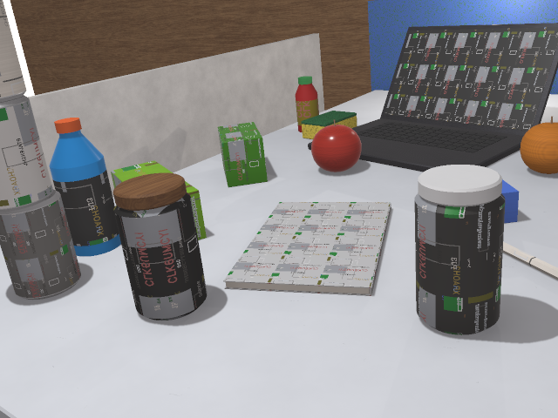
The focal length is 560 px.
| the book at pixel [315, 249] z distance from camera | 655 millimetres. |
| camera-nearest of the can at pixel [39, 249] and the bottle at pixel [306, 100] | The can. |
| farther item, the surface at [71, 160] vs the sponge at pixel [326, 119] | The sponge at pixel [326, 119]. |
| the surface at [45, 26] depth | 5028 millimetres. |
